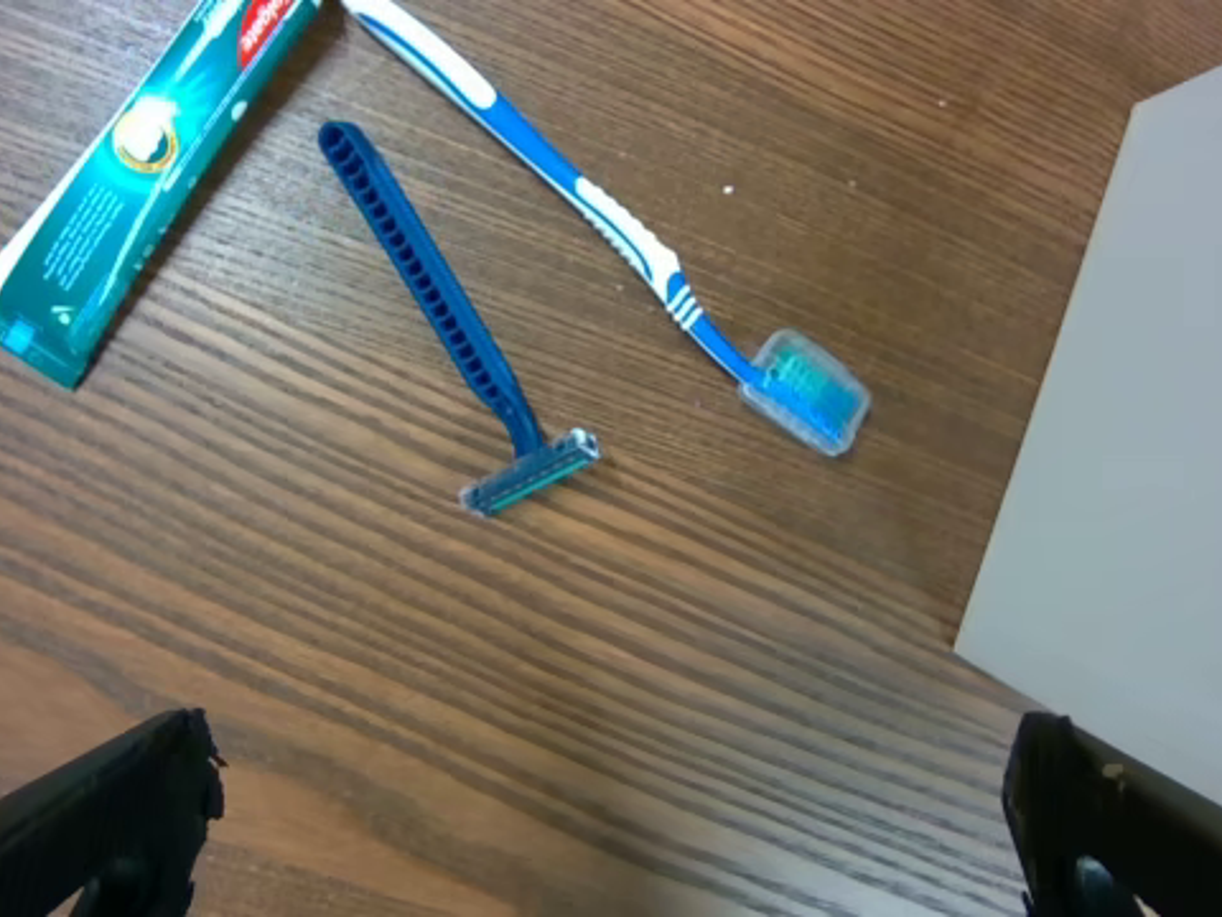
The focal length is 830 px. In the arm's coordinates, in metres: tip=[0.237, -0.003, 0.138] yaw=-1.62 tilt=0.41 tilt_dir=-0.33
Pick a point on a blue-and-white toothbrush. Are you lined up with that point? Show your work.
Blue-and-white toothbrush: at (803, 390)
Going straight down, the gripper lands at: (550, 540)
Gap right in the image ≈ 0.071 m
Gap up in the image ≈ 0.045 m
Image right, in the arm's axes = (cos(yaw), sin(yaw)) = (cos(-1.62), sin(-1.62)) = (-0.049, -0.999)
Image up, in the arm's axes = (-sin(yaw), cos(yaw)) = (0.999, -0.049)
Move = gap right * image right + gap up * image up = 0.071 * (-0.049, -0.999) + 0.045 * (0.999, -0.049) = (0.041, -0.073) m
New position = tip + move = (0.237, -0.003) + (0.041, -0.073) = (0.278, -0.076) m
Distance to move = sqrt(0.041^2 + (-0.073)^2) = 0.084 m
Lined up (within 0.02 m)? 0.084 >= 0.02, so no
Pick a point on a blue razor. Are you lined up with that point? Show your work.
Blue razor: at (548, 462)
Going straight down, the gripper lands at: (550, 540)
Gap right in the image ≈ -0.001 m
Gap up in the image ≈ 0.024 m
Image right, in the arm's axes = (cos(yaw), sin(yaw)) = (cos(-1.62), sin(-1.62)) = (-0.049, -0.999)
Image up, in the arm's axes = (-sin(yaw), cos(yaw)) = (0.999, -0.049)
Move = gap right * image right + gap up * image up = -0.001 * (-0.049, -0.999) + 0.024 * (0.999, -0.049) = (0.024, 0.000) m
New position = tip + move = (0.237, -0.003) + (0.024, 0.000) = (0.261, -0.003) m
Distance to move = sqrt(0.024^2 + 0.000^2) = 0.024 m
Lined up (within 0.02 m)? 0.024 >= 0.02, so no
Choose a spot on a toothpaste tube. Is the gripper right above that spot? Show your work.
Toothpaste tube: at (44, 294)
Going straight down, the gripper lands at: (550, 540)
Gap right in the image ≈ -0.133 m
Gap up in the image ≈ 0.067 m
Image right, in the arm's axes = (cos(yaw), sin(yaw)) = (cos(-1.62), sin(-1.62)) = (-0.049, -0.999)
Image up, in the arm's axes = (-sin(yaw), cos(yaw)) = (0.999, -0.049)
Move = gap right * image right + gap up * image up = -0.133 * (-0.049, -0.999) + 0.067 * (0.999, -0.049) = (0.073, 0.130) m
New position = tip + move = (0.237, -0.003) + (0.073, 0.130) = (0.310, 0.127) m
Distance to move = sqrt(0.073^2 + 0.130^2) = 0.149 m
Lined up (within 0.02 m)? 0.149 >= 0.02, so no
